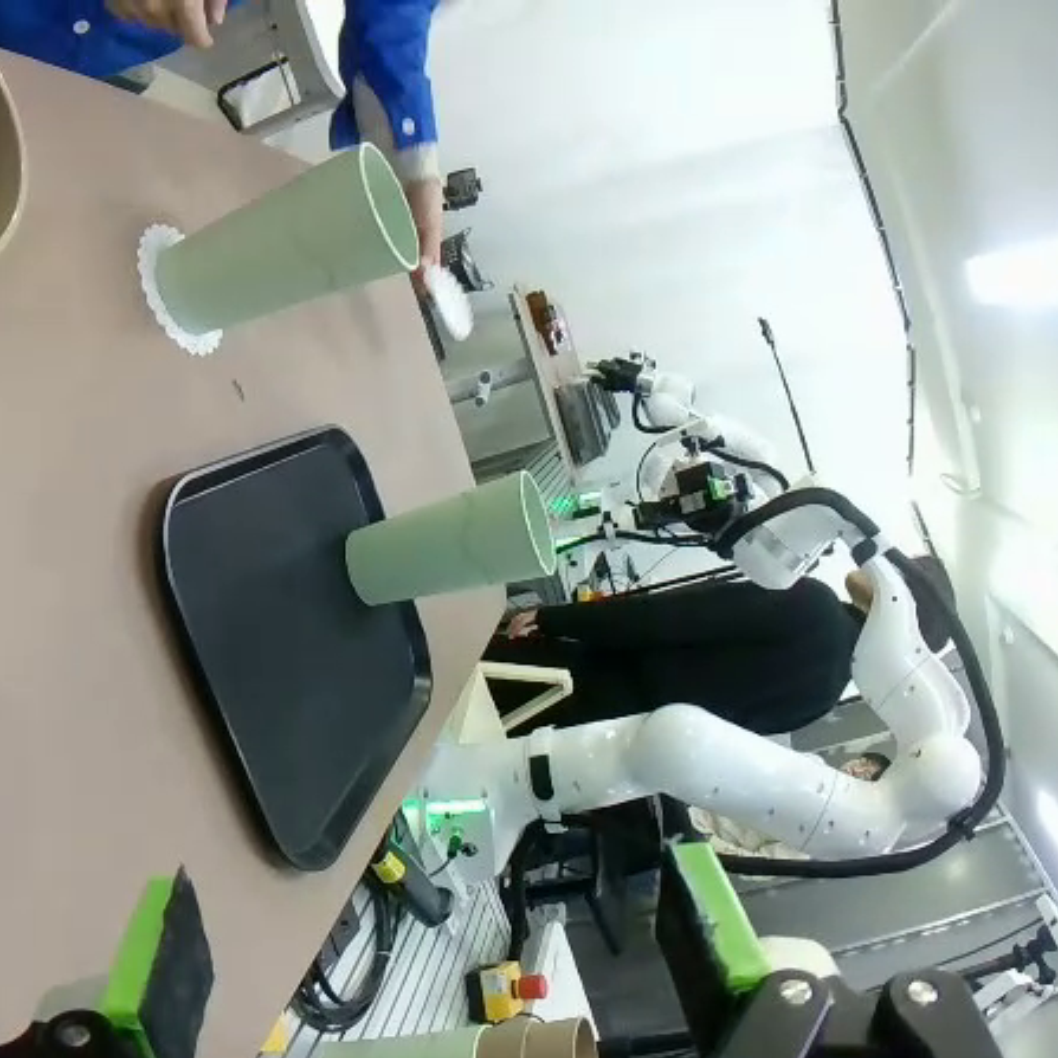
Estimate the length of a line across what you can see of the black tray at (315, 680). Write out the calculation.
Real span ≈ 26.3 cm
Edges: (240, 455), (362, 814)
Apparent span = √((362 − 240)² + (814 − 455)²) = 379 px
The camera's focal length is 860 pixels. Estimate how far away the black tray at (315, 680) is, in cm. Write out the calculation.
Depth = focal length × real span ÷ apparent span = 860 × 26.3 ÷ 379 = 59.7 cm
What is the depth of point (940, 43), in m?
2.414
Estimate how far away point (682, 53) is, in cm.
250.0
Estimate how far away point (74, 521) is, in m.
0.402
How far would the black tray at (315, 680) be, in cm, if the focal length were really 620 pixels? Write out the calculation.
Depth = focal length × real span ÷ apparent span = 620 × 26.3 ÷ 379 = 43.0 cm
